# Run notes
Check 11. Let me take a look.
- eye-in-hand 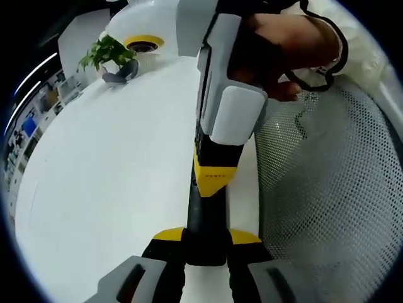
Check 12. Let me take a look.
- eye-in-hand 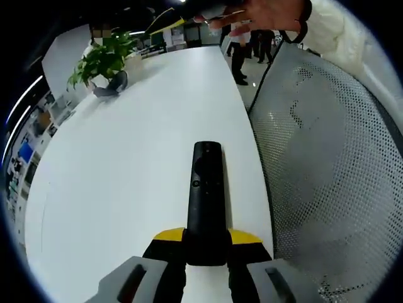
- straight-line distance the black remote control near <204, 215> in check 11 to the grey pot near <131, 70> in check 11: 606 millimetres.
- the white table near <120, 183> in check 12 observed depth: 172 millimetres.
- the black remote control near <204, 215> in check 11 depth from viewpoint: 114 millimetres.
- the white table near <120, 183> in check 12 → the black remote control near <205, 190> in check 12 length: 141 millimetres.
